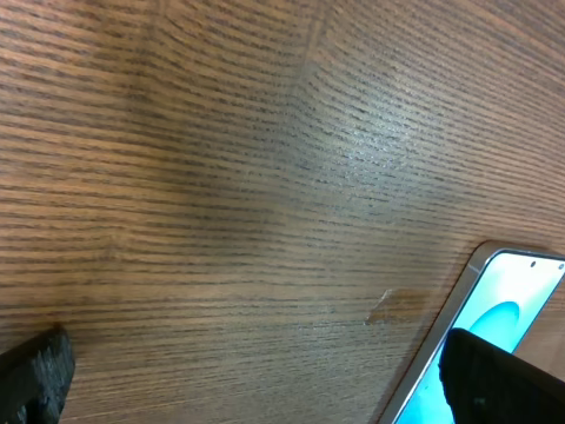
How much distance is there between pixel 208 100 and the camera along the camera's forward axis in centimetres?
8.8

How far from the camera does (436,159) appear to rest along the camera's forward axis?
0.132 metres

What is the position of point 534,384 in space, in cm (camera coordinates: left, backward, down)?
(-4.4, -6.8, 3.0)

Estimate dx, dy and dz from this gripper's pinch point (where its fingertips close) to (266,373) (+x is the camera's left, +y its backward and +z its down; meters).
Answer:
(-0.001, -0.043, 0.025)

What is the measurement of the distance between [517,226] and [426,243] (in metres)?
0.056

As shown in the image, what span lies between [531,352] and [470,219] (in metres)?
0.152

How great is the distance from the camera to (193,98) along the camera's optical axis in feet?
0.281

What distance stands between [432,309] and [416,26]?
0.385 ft

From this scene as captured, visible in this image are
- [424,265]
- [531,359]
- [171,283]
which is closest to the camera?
[171,283]

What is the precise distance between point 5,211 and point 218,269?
54 mm

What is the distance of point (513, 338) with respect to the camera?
0.203m

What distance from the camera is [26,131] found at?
73mm

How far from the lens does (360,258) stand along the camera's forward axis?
0.135 m

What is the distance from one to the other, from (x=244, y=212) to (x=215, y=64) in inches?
1.53

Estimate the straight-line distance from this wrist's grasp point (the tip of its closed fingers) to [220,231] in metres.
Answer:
0.032

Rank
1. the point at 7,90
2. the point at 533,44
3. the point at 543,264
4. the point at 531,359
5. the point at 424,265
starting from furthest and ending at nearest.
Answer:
the point at 531,359
the point at 543,264
the point at 424,265
the point at 533,44
the point at 7,90

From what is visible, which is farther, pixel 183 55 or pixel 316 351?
pixel 316 351

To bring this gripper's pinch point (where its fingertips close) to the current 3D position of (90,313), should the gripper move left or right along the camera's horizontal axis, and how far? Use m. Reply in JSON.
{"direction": "left", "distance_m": 0.043}

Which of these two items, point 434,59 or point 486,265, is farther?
point 486,265

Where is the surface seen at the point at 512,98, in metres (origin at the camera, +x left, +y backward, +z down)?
(-0.080, -0.137, -0.040)

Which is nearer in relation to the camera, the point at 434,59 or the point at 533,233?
the point at 434,59

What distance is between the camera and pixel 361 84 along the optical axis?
0.106m

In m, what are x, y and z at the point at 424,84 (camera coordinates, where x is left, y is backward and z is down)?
(-0.042, -0.116, -0.038)

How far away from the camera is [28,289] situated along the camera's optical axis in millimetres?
86

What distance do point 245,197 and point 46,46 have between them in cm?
5.5

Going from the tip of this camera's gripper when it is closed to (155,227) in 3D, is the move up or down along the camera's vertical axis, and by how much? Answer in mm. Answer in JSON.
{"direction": "up", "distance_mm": 30}

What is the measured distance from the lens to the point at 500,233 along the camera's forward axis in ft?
0.561
